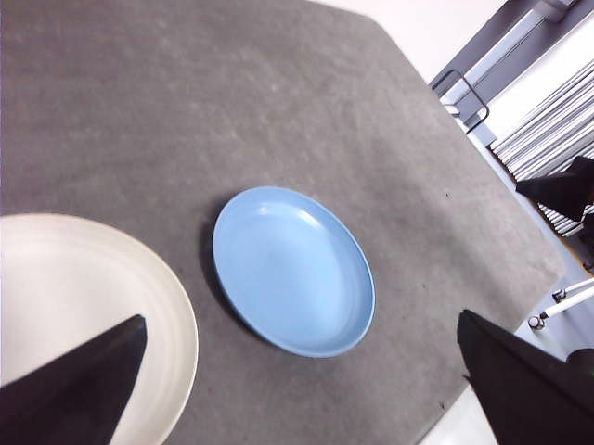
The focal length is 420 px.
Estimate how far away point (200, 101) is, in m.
0.540
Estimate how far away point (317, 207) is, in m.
0.516
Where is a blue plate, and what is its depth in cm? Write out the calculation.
Location: (292, 269)
Endpoints: (225, 205), (360, 340)
Size in pixels = √((360 - 225)² + (340 - 205)²) = 191 px
Physical size ≈ 19.6 cm
Distance from the camera = focal length · physical size / size in pixels = 420 · 19.6 / 191 = 43.1 cm
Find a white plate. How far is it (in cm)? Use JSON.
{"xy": [75, 316], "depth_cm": 32.2}
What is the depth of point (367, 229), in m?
0.591
